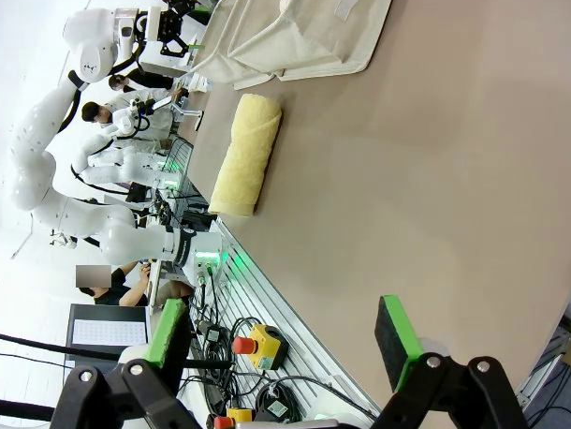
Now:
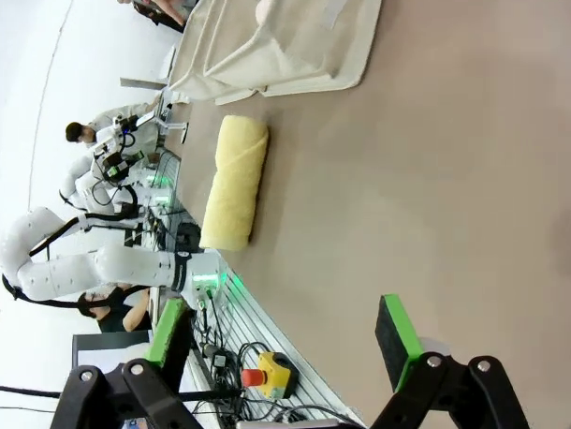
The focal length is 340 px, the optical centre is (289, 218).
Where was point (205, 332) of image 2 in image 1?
[201, 308]
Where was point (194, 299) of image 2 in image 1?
[194, 275]
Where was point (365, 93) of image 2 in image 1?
[370, 77]
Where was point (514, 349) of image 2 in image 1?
[484, 292]
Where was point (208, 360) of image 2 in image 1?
[201, 336]
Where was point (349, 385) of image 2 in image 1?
[335, 335]
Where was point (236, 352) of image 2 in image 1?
[230, 328]
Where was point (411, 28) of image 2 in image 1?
[414, 23]
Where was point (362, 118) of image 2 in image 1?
[366, 98]
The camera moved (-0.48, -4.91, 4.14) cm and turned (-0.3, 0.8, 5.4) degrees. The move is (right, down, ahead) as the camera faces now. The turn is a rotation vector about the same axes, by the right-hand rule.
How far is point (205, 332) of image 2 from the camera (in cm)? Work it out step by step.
Match in image 1: (201, 308)
Lens distortion: too large to triangulate
Depth ≈ 108.1 cm
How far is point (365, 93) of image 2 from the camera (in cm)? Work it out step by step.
Match in image 1: (370, 77)
Lens distortion: too large to triangulate
Depth ≈ 35.2 cm
